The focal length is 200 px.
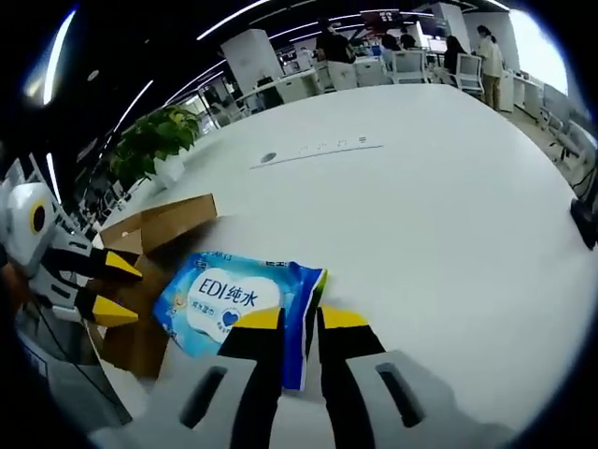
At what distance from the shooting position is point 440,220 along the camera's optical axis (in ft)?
0.604

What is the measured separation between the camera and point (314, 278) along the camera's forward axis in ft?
0.486

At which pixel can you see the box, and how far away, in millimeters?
[168, 220], 216 millimeters

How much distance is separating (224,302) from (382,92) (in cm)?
78.7

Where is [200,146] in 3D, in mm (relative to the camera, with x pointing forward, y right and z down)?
(875, -515, -384)

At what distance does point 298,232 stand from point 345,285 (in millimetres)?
95

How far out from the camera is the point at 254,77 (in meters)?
4.089

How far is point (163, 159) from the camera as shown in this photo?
508mm

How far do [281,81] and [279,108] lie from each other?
7.282 ft

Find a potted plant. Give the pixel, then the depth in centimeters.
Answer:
(154,140), 47.5 centimeters

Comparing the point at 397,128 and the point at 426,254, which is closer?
the point at 426,254

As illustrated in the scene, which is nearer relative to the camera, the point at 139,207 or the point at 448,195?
the point at 448,195

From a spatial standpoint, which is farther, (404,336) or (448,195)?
(448,195)

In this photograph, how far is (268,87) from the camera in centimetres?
262.7

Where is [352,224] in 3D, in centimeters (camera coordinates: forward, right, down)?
(22.5, 6.2, 0.5)

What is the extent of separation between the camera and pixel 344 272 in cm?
18.8

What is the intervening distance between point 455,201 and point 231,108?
5719 mm

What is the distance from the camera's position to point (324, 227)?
237 millimetres

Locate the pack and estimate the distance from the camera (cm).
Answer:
(234, 297), 16.1 cm

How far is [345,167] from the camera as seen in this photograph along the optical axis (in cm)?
30.7

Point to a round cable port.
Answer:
[268,158]
